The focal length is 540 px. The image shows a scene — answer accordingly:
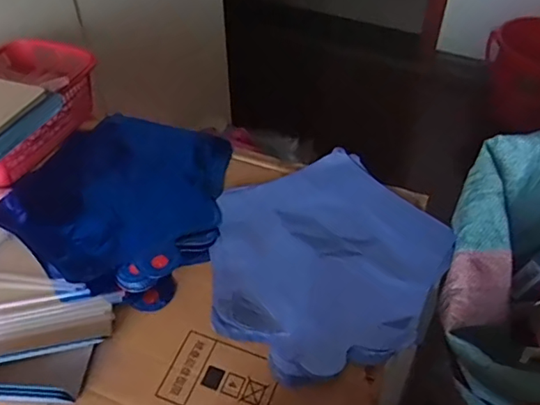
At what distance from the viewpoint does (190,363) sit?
472mm

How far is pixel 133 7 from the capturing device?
144.1 cm

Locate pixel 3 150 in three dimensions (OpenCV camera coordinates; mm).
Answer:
(-264, -51, 536)

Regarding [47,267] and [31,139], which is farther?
[31,139]

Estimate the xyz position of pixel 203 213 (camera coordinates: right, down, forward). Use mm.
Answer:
(-71, 12, 583)

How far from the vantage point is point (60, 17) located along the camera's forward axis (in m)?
0.826

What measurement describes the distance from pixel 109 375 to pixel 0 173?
28.5 cm

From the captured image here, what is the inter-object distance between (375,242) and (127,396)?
0.279 m

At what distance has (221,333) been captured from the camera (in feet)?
1.605

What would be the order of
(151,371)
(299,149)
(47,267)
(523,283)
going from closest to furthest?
(151,371) < (47,267) < (523,283) < (299,149)

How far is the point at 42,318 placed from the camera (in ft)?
1.621

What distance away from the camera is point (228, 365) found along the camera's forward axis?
47.2cm

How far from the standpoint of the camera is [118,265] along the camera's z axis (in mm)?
518

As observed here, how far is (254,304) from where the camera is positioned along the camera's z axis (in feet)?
1.647

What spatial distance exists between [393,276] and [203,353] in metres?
0.198

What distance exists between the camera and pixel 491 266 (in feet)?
1.786

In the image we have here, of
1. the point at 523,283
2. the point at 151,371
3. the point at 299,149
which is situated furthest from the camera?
the point at 299,149

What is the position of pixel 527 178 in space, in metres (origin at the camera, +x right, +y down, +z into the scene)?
(0.280, -0.027, 0.592)

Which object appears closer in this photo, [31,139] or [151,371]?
[151,371]

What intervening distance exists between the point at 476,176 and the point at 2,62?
2.023 feet

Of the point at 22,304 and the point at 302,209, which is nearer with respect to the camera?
the point at 22,304

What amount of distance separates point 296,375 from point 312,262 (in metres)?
0.124

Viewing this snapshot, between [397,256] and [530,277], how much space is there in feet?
0.865
